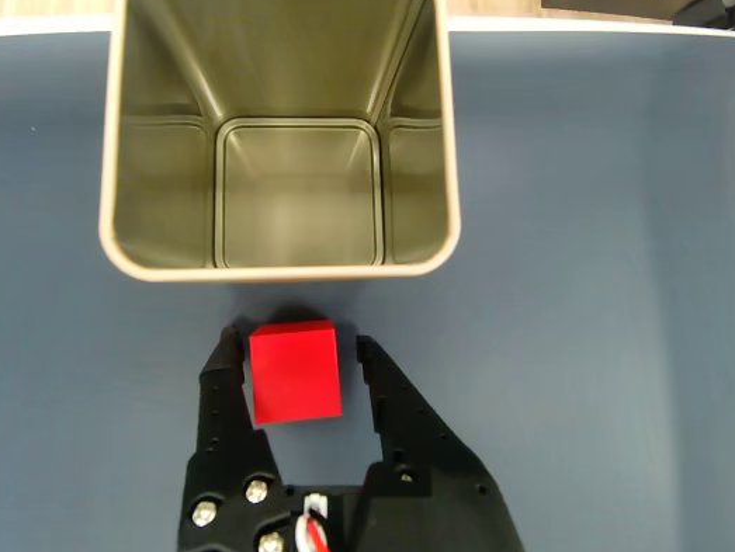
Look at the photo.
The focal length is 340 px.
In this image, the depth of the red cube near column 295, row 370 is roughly 5.0 inches.
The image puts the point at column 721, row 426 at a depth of 7.3 inches.
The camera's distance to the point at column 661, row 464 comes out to 7.0 inches.
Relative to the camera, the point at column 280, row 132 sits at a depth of 6.3 inches.
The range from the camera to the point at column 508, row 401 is 6.7 inches.
